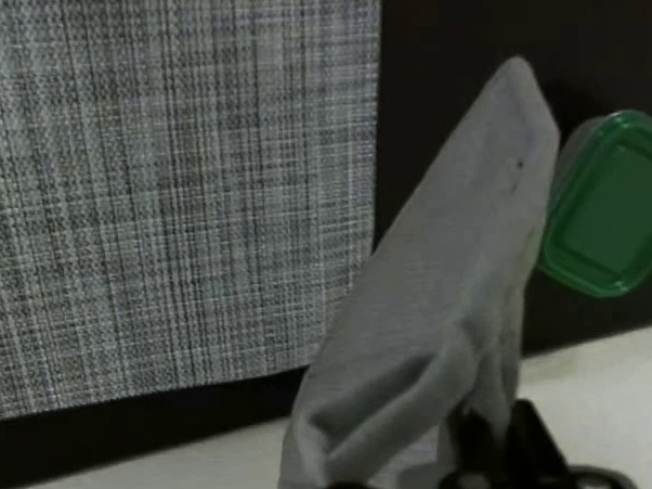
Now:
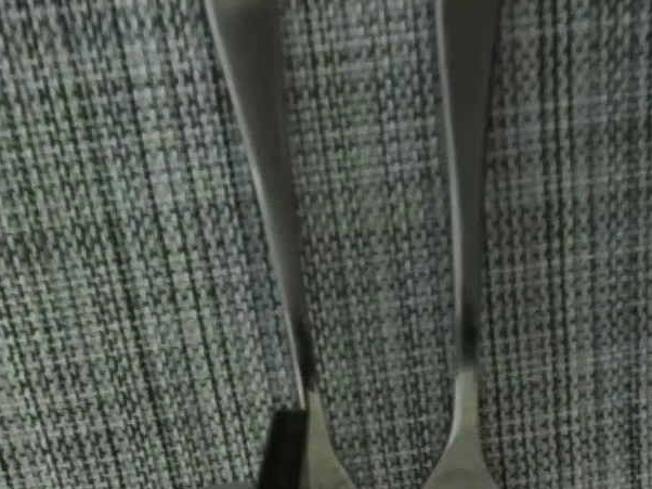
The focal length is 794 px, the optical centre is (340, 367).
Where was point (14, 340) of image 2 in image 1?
out of view
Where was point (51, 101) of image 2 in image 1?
out of view
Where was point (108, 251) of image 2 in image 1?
out of view
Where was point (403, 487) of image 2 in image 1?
out of view
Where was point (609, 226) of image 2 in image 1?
out of view
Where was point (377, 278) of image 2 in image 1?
out of view
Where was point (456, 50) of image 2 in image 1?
out of view
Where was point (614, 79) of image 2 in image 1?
out of view
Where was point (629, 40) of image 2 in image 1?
out of view
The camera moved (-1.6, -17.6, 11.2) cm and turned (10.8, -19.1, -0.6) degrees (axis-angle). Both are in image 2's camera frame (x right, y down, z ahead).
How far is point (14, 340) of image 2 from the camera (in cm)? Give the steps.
In image 1: out of view, so can't triangulate
Depth by eye: about 17.5 cm
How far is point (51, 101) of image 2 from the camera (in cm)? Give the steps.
In image 1: out of view, so can't triangulate
Depth by eye: about 15.9 cm
